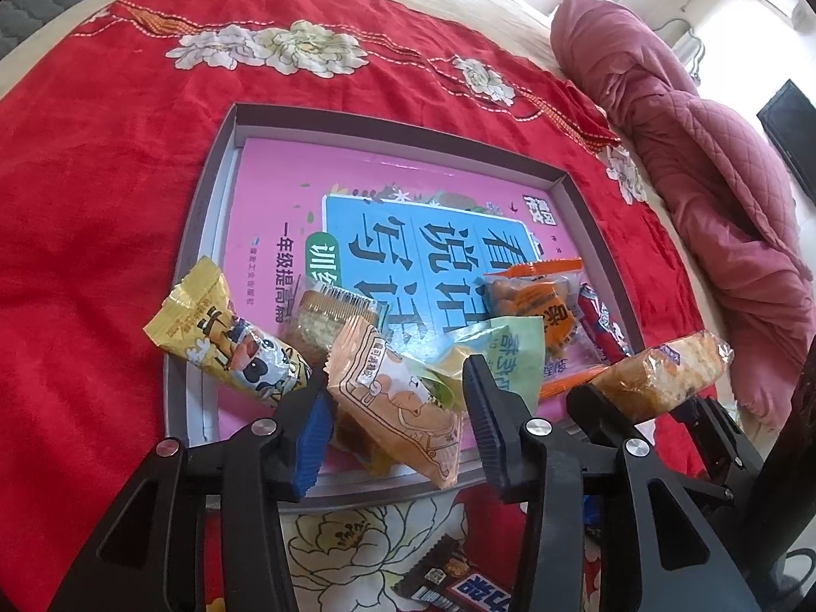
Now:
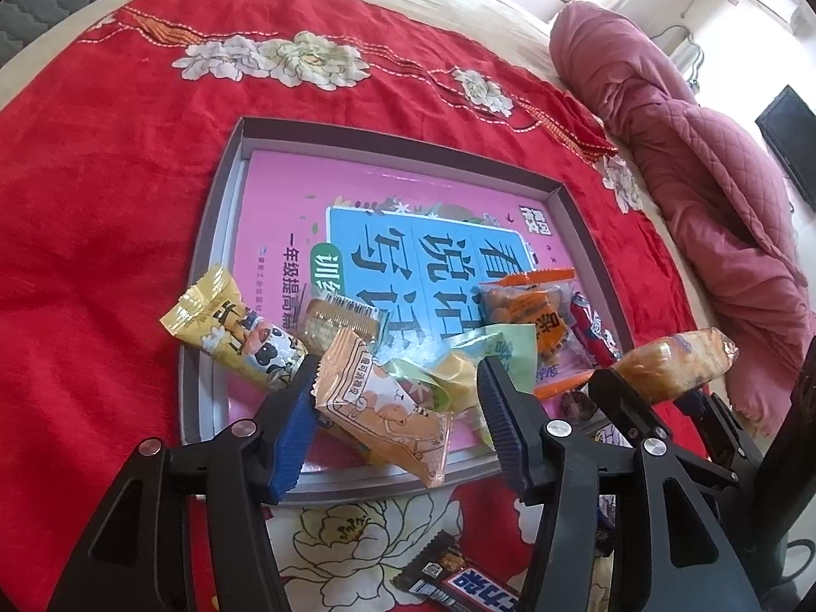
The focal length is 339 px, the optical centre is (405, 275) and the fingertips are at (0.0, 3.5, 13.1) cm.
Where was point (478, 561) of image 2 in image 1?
[483, 566]
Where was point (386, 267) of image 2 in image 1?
[385, 257]
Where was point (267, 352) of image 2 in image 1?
[256, 368]
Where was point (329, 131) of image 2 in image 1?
[326, 117]
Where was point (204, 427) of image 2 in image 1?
[193, 433]
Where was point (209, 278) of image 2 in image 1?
[196, 273]
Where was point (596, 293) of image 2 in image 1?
[603, 285]
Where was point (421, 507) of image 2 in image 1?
[423, 511]
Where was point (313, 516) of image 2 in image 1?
[309, 521]
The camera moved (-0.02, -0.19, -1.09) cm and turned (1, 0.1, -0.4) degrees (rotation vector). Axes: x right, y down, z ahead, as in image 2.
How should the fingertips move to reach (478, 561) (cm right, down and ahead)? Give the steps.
In image 1: (483, 566)
Lens distortion: too large to triangulate
Depth by eye ≈ 13.9 cm
Right of the camera ≈ 4.2 cm
Down from the camera ≈ 16.4 cm
From the fingertips = (right, down, depth) - fingertips = (4.2, 16.4, 13.9) - (0.0, 3.5, 13.1) = (4.2, 12.9, 0.8) cm
Between the fingers? no
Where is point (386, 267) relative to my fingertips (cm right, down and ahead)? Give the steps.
In image 1: (385, 257)
Lens distortion: small
Without the rotation = (385, 257) rotated by (-1, -0.1, 0.4) degrees = (385, 263)
Disparity in y = 263 - 267 = -4 px, too small to triangulate
Depth by eye ≈ 21.4 cm
Right of the camera = (x - centre x) · depth / focal length = (386 - 405) · 21.4 / 339 = -1.2 cm
Down from the camera = (y - centre y) · depth / focal length = (267 - 275) · 21.4 / 339 = -0.5 cm
From the fingertips = (right, down, depth) - fingertips = (-1.2, -0.5, 21.4) - (0.0, 3.5, 13.1) = (-1.2, -4.0, 8.3) cm
Between the fingers? no
